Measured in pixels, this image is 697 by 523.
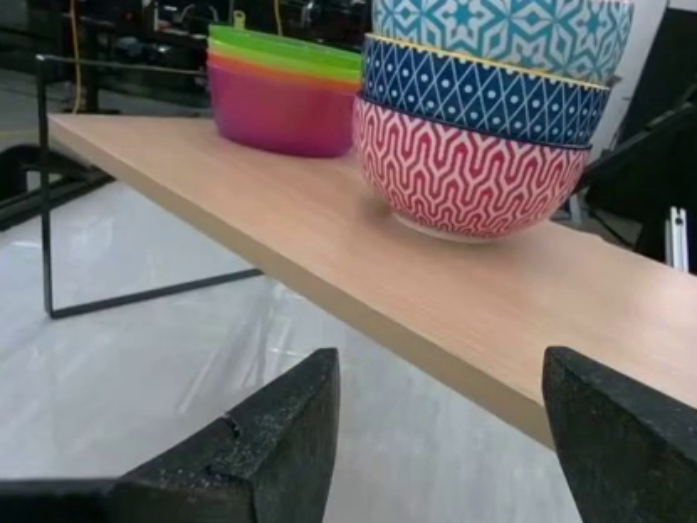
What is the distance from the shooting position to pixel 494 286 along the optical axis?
0.209 meters

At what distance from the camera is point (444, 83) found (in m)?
0.213

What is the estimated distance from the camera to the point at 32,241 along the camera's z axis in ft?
1.715

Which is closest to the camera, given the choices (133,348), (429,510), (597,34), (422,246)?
(597,34)

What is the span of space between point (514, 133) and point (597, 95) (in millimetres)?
42

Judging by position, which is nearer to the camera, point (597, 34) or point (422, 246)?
point (597, 34)

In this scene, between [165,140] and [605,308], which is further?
[165,140]

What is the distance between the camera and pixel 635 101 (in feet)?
12.354

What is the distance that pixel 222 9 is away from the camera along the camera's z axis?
13.699 feet

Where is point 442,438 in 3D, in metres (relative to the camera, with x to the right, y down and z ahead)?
(0.063, 0.118, 0.357)

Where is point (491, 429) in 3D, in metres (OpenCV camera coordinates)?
(0.101, 0.118, 0.372)

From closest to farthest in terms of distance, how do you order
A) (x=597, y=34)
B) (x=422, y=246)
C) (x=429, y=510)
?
(x=597, y=34) < (x=422, y=246) < (x=429, y=510)

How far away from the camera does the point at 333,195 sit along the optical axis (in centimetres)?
29.2

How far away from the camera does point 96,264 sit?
498 millimetres

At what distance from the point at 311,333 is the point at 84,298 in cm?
17.9

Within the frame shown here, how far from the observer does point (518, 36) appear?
200 mm

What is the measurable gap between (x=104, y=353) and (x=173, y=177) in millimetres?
170

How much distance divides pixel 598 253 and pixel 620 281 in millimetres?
40

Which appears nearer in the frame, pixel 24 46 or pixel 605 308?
pixel 605 308

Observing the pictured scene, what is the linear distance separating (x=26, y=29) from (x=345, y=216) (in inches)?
209.29

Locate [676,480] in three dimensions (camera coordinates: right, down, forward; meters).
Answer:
(0.039, 0.026, 0.060)

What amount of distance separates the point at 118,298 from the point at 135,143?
0.572 feet

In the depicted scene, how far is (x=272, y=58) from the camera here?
0.329m
